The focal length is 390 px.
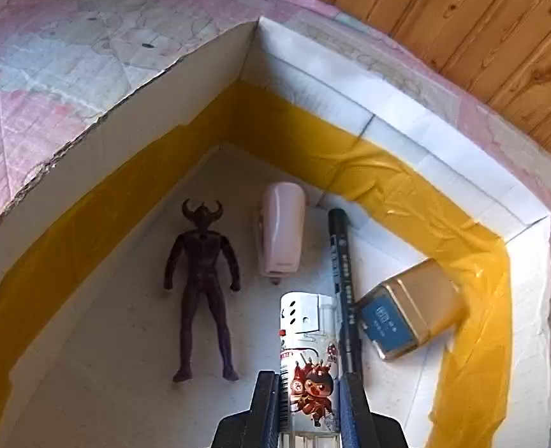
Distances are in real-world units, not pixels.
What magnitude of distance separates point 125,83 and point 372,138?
9.45 inches

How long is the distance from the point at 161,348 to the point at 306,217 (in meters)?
0.141

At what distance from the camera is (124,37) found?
372mm

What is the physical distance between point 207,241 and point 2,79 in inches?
11.03

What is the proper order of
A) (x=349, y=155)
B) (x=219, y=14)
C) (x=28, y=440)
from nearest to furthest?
(x=28, y=440) < (x=349, y=155) < (x=219, y=14)

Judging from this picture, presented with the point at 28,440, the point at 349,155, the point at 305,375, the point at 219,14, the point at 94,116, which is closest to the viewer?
the point at 305,375

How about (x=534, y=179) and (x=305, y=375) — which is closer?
(x=305, y=375)

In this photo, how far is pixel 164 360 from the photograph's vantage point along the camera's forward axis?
0.215m

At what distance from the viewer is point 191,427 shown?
0.198 meters

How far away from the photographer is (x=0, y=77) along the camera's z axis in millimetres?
300

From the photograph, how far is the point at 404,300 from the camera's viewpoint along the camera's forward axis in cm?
22.8

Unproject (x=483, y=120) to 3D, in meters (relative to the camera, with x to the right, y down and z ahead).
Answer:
(0.299, -0.162, 0.506)

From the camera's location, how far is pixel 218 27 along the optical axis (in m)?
0.424

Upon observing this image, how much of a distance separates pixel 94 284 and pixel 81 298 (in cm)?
1.2

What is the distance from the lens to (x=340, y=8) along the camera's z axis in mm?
502

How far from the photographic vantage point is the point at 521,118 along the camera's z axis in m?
0.574

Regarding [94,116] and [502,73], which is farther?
[502,73]

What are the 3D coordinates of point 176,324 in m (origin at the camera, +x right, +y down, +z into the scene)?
(-0.061, 0.060, 0.229)

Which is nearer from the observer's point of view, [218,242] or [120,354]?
[120,354]

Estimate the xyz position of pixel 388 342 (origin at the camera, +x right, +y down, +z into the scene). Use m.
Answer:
(0.072, 0.075, 0.236)

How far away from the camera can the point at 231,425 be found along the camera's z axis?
0.088m

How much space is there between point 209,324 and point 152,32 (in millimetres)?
334

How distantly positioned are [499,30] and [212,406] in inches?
23.65
